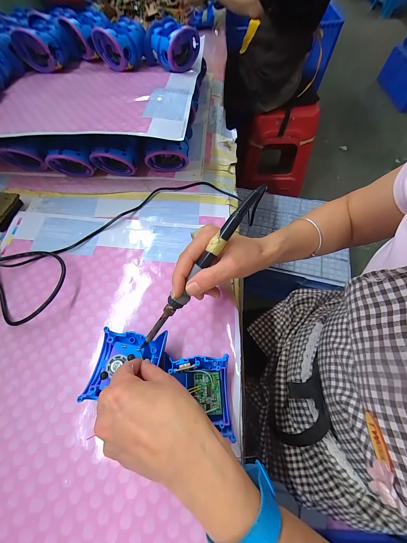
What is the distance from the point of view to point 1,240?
0.379 metres

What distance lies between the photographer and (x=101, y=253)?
36.4 cm

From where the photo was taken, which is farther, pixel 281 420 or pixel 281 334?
pixel 281 334

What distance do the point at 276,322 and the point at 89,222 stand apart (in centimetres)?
41.3

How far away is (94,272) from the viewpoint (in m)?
0.350

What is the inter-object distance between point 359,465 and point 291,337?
0.204m

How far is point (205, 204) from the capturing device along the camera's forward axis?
404mm

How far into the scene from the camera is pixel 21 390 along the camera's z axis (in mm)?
277

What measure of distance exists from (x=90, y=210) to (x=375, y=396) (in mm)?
463

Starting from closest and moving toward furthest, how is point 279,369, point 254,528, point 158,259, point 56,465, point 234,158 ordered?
1. point 254,528
2. point 56,465
3. point 158,259
4. point 279,369
5. point 234,158

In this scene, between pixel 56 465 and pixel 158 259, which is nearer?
pixel 56 465

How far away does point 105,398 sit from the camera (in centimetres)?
17.5

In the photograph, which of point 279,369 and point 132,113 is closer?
point 132,113

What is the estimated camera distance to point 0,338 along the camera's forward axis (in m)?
0.304

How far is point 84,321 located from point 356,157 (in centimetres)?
202.9

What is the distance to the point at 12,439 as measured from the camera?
0.254 m

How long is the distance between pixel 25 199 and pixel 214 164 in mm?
371

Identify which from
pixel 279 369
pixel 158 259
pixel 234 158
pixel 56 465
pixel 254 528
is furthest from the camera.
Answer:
pixel 234 158

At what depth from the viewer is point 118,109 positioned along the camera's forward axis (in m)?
0.379

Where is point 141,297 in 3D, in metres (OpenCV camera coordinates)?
(-0.092, 0.038, 0.329)

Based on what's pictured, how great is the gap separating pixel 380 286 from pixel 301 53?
108.3cm

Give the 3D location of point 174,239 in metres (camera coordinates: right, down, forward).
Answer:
(-0.049, -0.054, 0.373)

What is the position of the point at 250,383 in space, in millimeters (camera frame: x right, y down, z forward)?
(97, 232, 457)
